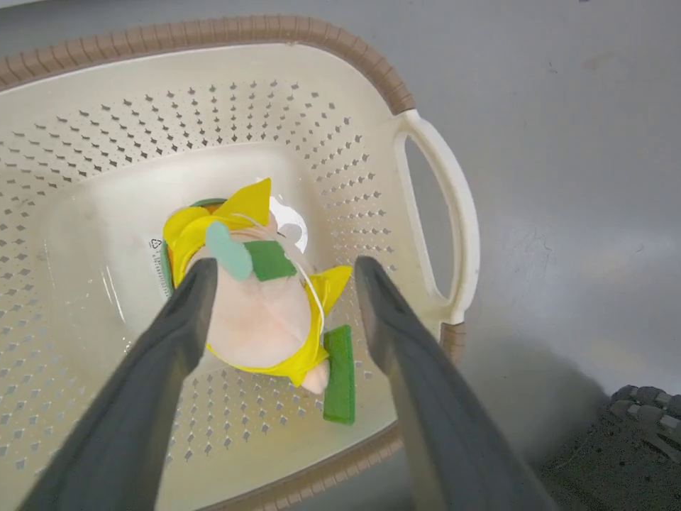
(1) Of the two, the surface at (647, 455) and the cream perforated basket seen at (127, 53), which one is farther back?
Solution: the surface at (647, 455)
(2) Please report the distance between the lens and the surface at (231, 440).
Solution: 0.222 m
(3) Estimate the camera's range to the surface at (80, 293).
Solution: 0.269 m
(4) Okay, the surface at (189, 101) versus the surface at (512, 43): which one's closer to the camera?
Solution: the surface at (189, 101)
